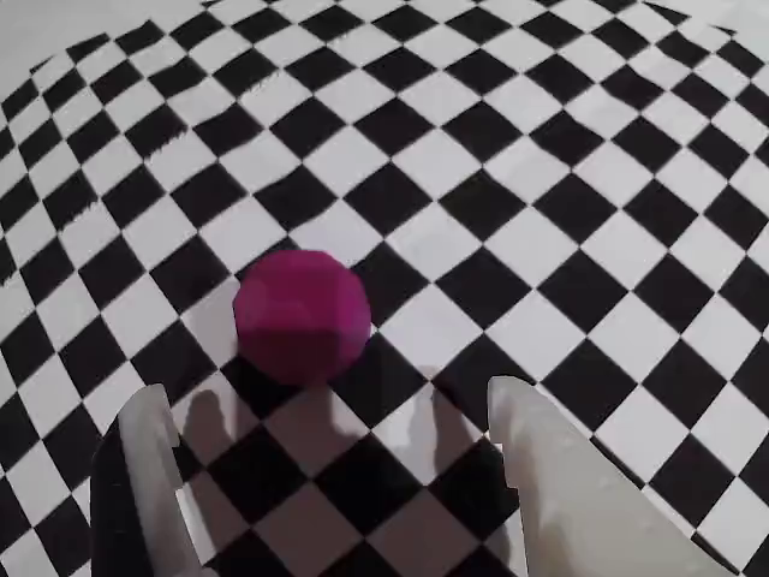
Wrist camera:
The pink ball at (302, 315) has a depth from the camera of 14 cm.
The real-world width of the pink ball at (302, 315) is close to 3 cm.
